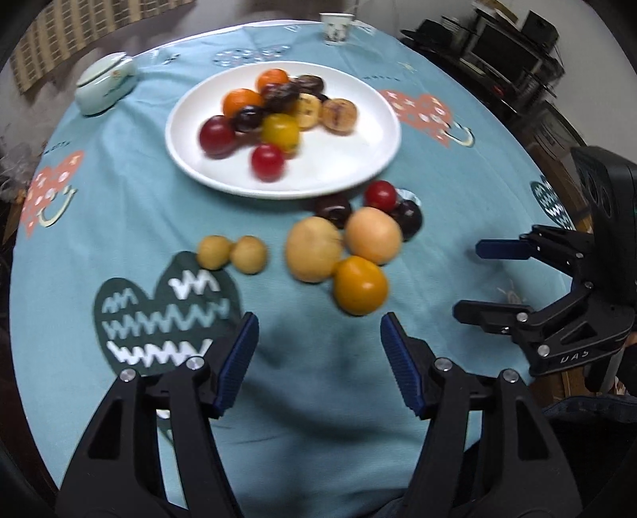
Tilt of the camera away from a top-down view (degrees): 24
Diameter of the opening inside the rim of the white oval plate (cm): 24.3
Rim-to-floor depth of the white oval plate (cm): 2.8
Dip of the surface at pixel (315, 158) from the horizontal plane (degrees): 1
